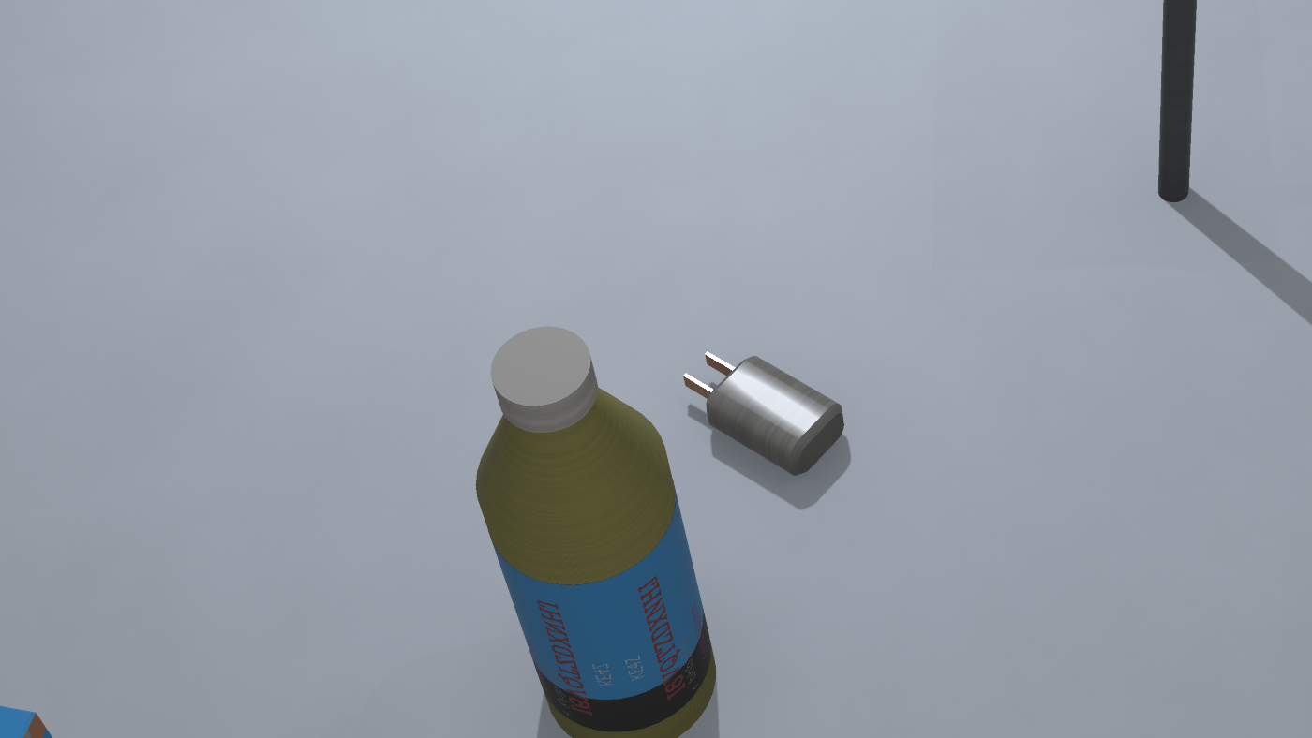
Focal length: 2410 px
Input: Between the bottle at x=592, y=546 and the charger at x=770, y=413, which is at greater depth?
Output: the charger
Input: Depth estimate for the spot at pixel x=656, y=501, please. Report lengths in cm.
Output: ~74.1 centimeters
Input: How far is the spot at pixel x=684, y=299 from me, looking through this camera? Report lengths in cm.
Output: ~95.3 centimeters
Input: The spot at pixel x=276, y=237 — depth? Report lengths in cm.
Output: ~100.7 centimeters
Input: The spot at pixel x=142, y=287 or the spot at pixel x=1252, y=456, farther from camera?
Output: the spot at pixel x=142, y=287
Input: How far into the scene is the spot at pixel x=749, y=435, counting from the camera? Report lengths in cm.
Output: ~88.9 centimeters
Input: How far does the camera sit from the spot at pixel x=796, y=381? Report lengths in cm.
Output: ~89.6 centimeters
